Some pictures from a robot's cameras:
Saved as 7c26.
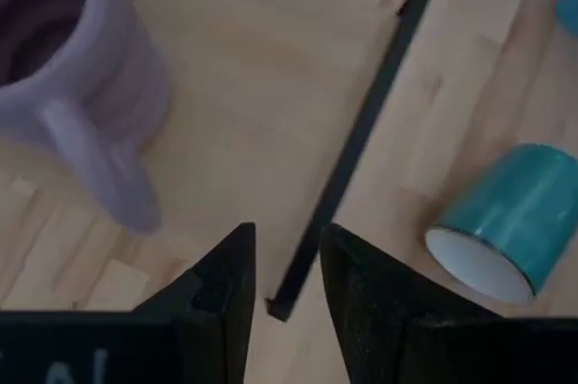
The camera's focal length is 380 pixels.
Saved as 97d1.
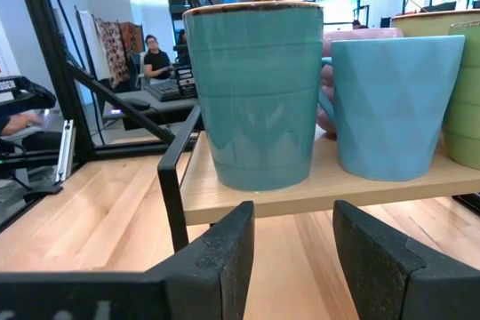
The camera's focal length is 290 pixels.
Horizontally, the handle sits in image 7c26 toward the left.
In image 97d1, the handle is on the right.
